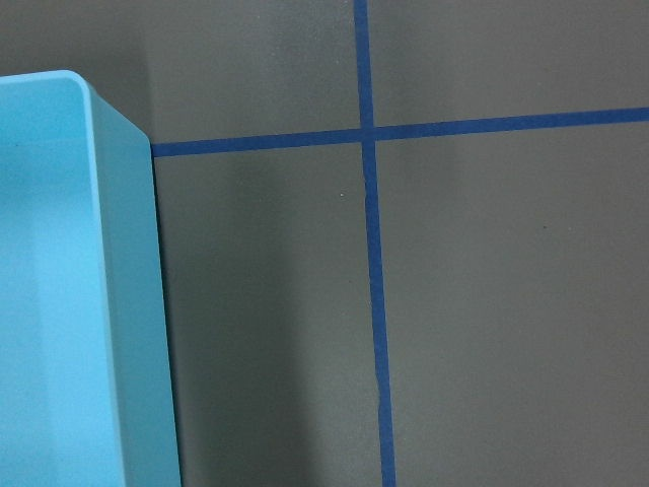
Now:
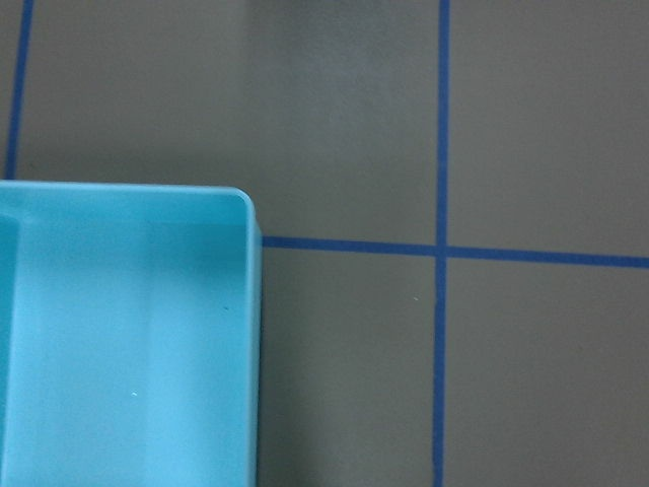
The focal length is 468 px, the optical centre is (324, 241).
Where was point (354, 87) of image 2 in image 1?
out of view
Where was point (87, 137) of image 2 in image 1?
out of view
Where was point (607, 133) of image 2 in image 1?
out of view
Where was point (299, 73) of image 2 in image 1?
out of view
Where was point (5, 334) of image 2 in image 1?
out of view
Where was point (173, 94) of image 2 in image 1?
out of view
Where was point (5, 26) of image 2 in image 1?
out of view
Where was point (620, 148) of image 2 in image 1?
out of view
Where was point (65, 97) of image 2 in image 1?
out of view
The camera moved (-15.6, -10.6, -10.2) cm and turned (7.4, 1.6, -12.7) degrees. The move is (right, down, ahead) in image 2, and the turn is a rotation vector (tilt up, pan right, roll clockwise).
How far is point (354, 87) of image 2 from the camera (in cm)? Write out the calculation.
In image 1: out of view, so can't triangulate
Depth ≈ 49.6 cm
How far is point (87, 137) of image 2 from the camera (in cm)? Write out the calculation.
In image 1: out of view, so can't triangulate
Depth ≈ 48.9 cm
